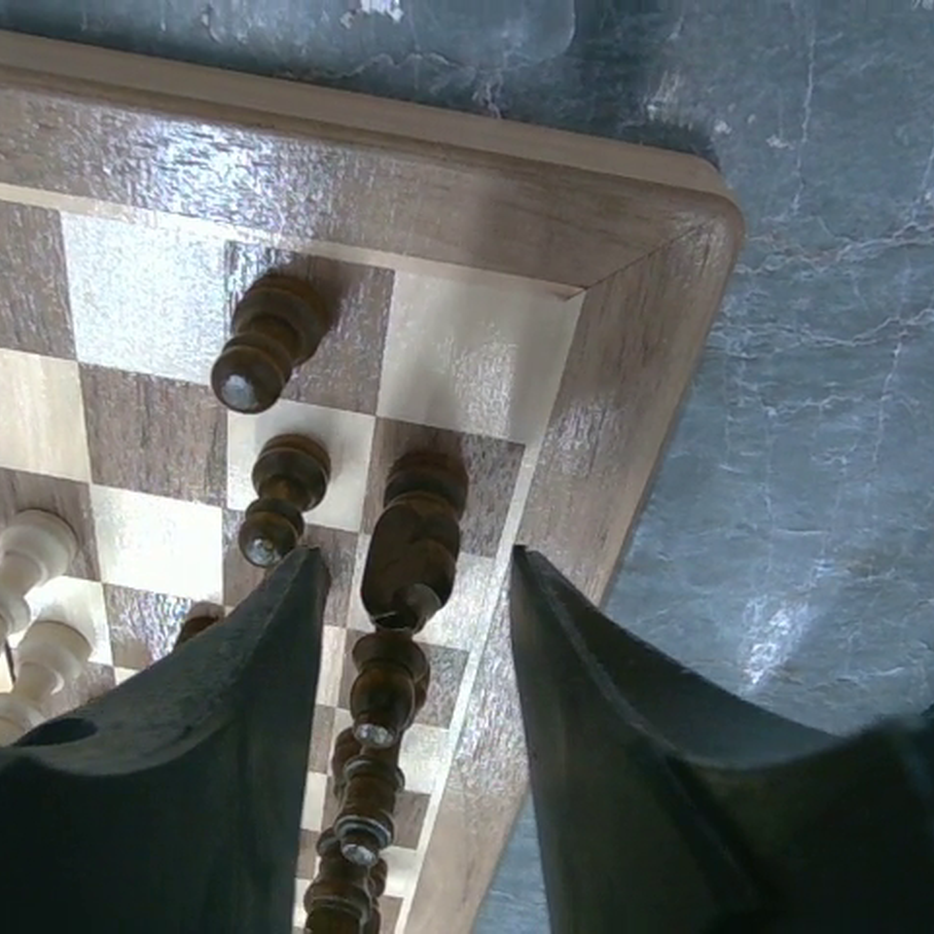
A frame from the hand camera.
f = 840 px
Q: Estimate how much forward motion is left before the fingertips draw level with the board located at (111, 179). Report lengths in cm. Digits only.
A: 4.7
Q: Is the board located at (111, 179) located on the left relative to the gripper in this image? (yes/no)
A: yes
